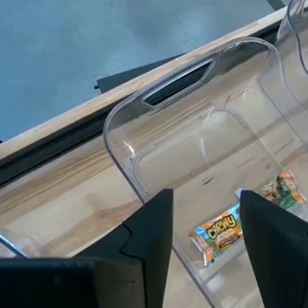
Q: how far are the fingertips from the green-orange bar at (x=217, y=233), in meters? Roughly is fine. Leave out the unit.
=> 0.17
